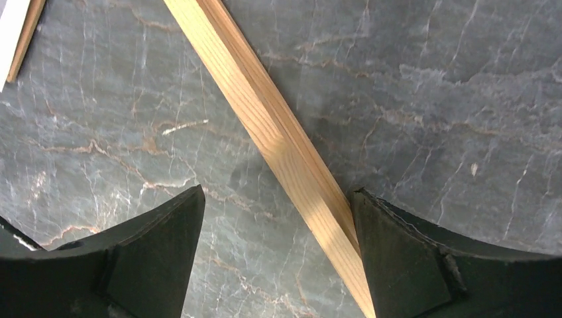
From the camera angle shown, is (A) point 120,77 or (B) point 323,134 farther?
(A) point 120,77

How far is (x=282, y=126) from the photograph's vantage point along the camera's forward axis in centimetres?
14.2

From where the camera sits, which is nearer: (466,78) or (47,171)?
(466,78)

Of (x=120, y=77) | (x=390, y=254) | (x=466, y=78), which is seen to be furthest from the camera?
(x=120, y=77)

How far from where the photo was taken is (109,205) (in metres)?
0.202

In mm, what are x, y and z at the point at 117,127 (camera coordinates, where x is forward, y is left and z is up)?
(185, 105, 21)

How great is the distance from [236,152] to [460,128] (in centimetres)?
11.5

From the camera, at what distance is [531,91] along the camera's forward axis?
123 millimetres

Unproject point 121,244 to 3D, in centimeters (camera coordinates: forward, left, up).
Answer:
(7.5, 4.2, -2.2)

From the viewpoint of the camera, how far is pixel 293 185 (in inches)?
5.65

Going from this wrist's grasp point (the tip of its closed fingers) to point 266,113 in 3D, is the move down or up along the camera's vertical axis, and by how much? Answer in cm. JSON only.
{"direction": "up", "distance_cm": 3.9}

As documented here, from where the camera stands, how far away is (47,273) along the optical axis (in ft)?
0.162

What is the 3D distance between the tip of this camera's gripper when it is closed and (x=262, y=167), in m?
0.021

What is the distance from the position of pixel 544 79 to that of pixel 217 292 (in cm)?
21.1

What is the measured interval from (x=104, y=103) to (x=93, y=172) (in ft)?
0.166

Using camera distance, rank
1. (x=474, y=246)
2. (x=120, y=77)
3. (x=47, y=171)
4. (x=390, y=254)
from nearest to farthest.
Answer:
(x=474, y=246), (x=390, y=254), (x=120, y=77), (x=47, y=171)

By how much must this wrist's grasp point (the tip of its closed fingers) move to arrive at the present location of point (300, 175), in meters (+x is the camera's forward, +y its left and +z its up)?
(-0.009, -0.012, 0.009)

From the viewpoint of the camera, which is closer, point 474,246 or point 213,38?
point 474,246

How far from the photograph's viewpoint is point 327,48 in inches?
5.55

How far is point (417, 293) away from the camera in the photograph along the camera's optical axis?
0.078m

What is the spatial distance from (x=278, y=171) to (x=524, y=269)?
10.7cm

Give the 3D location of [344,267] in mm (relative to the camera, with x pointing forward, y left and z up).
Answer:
(148, -34, -56)

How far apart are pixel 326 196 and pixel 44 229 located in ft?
0.752

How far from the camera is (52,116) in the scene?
197 millimetres

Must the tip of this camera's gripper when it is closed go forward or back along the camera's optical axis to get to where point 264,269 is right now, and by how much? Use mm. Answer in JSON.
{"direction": "forward", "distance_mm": 30}

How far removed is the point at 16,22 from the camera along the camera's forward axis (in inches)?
7.07
